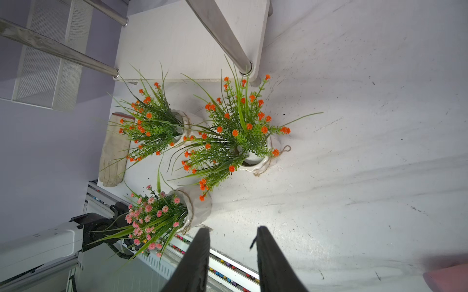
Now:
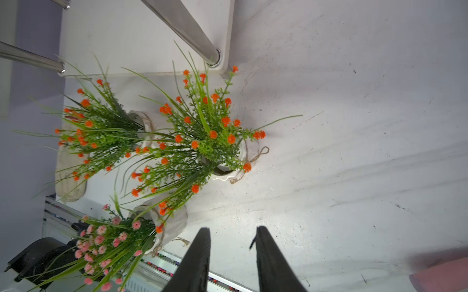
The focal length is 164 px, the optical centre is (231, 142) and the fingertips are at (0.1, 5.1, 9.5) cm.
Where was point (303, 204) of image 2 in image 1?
[320, 201]
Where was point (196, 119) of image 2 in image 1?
[232, 116]
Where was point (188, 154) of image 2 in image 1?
[222, 145]
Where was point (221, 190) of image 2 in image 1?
[244, 184]
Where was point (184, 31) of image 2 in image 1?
[228, 46]
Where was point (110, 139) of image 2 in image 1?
[160, 130]
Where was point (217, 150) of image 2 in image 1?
[249, 142]
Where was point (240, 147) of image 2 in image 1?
[267, 142]
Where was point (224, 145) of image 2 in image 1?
[256, 136]
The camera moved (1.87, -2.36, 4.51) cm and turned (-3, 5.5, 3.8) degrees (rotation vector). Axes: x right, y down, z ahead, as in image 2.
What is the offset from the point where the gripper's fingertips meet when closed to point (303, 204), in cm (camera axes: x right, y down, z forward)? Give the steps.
Same point in image 1: (320, 201)
Lens distortion: small
With the camera's turn undone = (320, 201) rotated by (3, -5.5, -3.8) degrees = (303, 184)
Shift in y = 184 - 204 = -20 px
Pixels from centre = 184 - 142 = 42 px
Depth = (focal length × move down - pixels from centre × move ahead) / shift = (164 × (-2.36) - 42 × 4.51) / (-20) = (-387.04 - 189.42) / (-20) = -576.46 / (-20) = 28.8 cm
Right of the camera ≈ 12.6 cm
Down from the camera ≈ 10.1 cm
From the fingertips = (right, down, depth) - fingertips = (12.6, 10.1, 28.8) - (0.1, 5.1, 9.5) = (12.5, 5.0, 19.3) cm
Would closing now pinch that exact spot? no
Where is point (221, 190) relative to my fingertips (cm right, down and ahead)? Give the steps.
Same point in image 1: (244, 184)
Lens distortion: small
With the camera's turn undone = (244, 184) rotated by (3, -5.5, -3.8) degrees = (231, 174)
Shift in y = 174 - 190 = -16 px
Pixels from centre = 174 - 142 = 32 px
Depth = (focal length × move down - pixels from centre × move ahead) / shift = (164 × (-2.36) - 32 × 4.51) / (-16) = (-387.04 - 144.32) / (-16) = -531.36 / (-16) = 33.2 cm
Right of the camera ≈ -2.1 cm
Down from the camera ≈ 9.1 cm
From the fingertips = (right, down, depth) - fingertips = (-2.1, 9.1, 33.2) - (0.1, 5.1, 9.5) = (-2.2, 4.0, 23.7) cm
Would closing now pinch that exact spot? no
